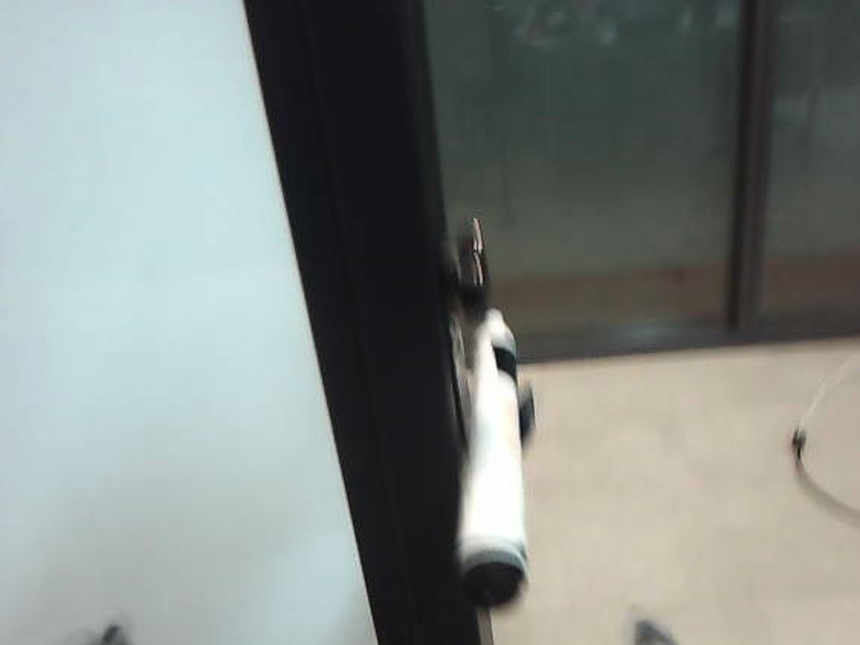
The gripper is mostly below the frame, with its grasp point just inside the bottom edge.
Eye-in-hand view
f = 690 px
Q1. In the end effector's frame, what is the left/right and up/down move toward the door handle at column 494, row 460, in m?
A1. Right: 0.020 m; down: 0.033 m.

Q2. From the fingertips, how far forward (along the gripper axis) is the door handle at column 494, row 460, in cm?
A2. 7.8 cm.

